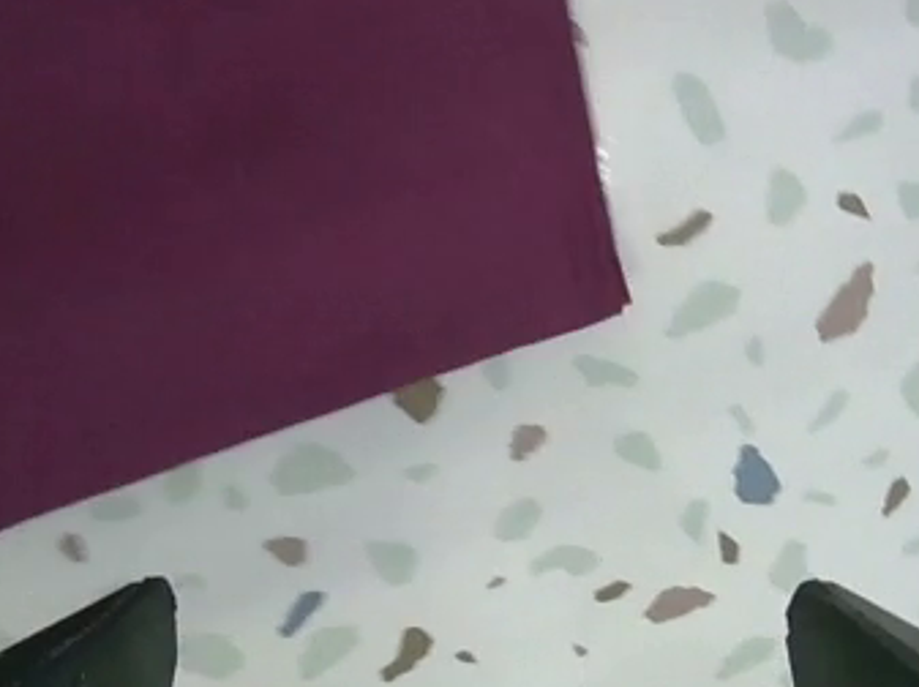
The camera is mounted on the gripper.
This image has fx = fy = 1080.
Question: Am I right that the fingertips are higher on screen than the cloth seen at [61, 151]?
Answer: no

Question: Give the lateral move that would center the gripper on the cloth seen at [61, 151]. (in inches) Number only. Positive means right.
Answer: -3.3

